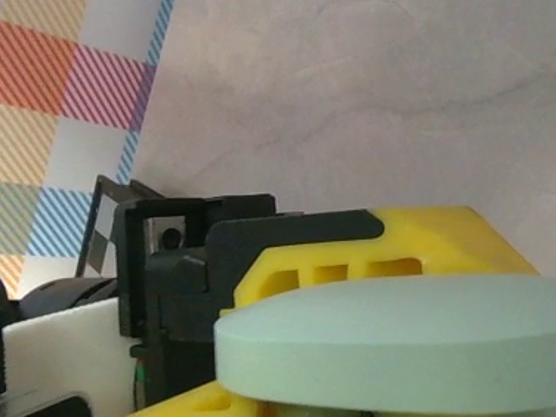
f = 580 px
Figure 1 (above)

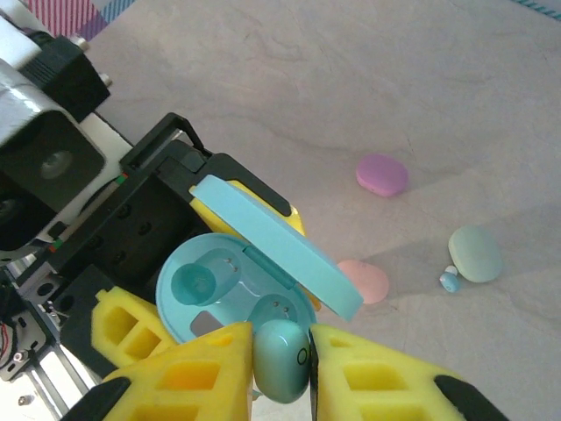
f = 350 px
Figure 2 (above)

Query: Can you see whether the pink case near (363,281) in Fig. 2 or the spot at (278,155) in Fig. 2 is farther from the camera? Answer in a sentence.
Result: Between the pink case near (363,281) in Fig. 2 and the spot at (278,155) in Fig. 2, the one lying at greater depth is the spot at (278,155) in Fig. 2.
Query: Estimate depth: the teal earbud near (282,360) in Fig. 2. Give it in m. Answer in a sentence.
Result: Looking through the camera, the teal earbud near (282,360) in Fig. 2 is about 0.085 m away.
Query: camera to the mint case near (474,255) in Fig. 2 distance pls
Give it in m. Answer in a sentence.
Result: The depth of the mint case near (474,255) in Fig. 2 is 0.348 m.
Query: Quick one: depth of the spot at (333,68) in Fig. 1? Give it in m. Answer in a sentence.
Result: Relative to the camera, the spot at (333,68) in Fig. 1 sits at a depth of 0.455 m.
